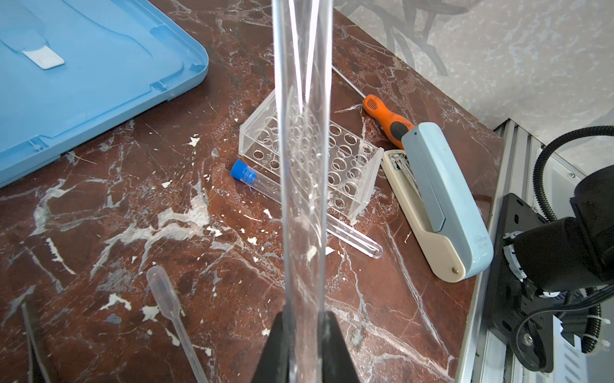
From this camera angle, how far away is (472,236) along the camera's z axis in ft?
0.700

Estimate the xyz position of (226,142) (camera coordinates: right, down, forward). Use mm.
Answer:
(-84, -47, 242)

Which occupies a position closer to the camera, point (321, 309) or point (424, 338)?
point (321, 309)

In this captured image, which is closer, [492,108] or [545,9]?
[545,9]

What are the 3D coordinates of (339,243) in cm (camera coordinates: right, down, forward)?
(3.1, 4.7, 22.6)

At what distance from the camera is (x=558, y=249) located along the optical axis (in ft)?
0.751

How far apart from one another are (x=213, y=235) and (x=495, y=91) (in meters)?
0.562

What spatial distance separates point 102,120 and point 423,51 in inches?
21.72

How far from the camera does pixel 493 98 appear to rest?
46.7cm

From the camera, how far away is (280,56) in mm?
65

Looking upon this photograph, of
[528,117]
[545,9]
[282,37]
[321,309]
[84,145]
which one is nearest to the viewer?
[282,37]

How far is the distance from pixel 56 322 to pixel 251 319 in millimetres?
118

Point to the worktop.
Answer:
[136, 244]

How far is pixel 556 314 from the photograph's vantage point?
0.263m

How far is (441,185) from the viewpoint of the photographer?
22.7 cm

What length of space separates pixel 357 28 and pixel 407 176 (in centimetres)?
33.3

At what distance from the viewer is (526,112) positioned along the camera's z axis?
1.476 ft

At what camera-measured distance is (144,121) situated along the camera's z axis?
0.225 metres
